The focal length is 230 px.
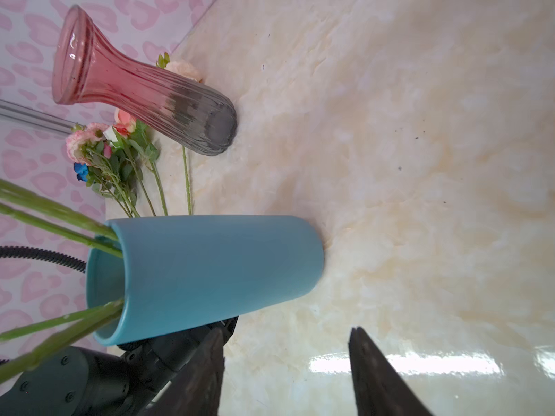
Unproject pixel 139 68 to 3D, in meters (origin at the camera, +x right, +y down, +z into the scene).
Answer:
(-0.171, -0.163, 0.295)

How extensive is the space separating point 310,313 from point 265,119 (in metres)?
0.273

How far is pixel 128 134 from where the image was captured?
590 mm

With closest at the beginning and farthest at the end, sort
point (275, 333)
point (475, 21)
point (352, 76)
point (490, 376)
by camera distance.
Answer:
point (490, 376) → point (475, 21) → point (352, 76) → point (275, 333)

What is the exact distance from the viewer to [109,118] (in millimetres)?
772

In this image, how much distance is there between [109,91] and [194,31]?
13.31 inches

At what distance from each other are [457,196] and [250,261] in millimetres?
201

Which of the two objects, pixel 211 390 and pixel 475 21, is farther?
pixel 475 21

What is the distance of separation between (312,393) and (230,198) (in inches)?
11.26

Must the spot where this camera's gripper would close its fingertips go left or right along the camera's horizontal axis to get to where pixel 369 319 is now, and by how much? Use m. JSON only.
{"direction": "right", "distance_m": 0.100}

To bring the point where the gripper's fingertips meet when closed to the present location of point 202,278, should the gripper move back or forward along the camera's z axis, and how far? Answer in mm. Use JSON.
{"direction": "forward", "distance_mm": 74}

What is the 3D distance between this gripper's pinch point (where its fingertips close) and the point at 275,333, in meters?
0.255

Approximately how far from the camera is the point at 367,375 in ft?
0.238

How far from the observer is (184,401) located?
0.204ft

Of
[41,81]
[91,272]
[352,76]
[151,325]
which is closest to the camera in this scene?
[151,325]

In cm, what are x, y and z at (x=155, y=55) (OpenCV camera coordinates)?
(-31.2, -36.4, 60.7)

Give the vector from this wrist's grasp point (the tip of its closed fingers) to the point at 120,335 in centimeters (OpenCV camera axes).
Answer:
(-9.5, 2.0, 4.6)

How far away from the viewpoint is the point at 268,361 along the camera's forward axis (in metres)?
0.325

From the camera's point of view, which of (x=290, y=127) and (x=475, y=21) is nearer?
(x=475, y=21)

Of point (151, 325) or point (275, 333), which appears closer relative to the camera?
point (151, 325)

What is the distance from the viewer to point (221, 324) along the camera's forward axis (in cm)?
27.4

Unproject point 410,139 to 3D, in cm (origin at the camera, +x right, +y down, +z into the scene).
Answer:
(14.2, -6.8, 24.4)

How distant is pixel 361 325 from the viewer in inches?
10.09

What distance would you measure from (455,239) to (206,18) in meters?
0.583

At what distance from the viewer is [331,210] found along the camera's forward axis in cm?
29.0

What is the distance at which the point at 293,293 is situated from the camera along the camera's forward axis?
0.831 feet

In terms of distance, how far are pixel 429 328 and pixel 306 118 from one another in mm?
271
